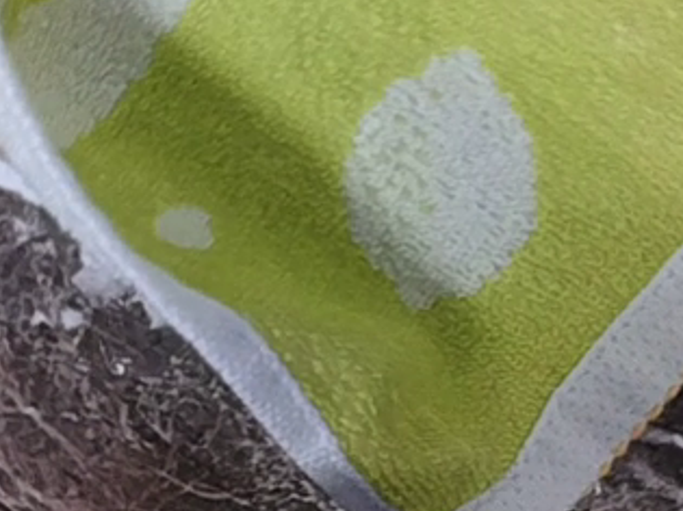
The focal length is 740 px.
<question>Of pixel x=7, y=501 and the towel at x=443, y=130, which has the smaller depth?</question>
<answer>the towel at x=443, y=130</answer>
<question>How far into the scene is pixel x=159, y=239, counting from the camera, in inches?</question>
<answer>4.8 inches</answer>
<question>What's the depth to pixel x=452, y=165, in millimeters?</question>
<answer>110 millimeters</answer>
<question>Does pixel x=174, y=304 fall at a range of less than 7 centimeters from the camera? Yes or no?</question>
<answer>no</answer>
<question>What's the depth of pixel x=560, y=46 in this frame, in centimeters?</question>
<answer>9.8 centimeters</answer>
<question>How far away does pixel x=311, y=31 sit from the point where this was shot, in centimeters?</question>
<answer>10.7 centimeters</answer>
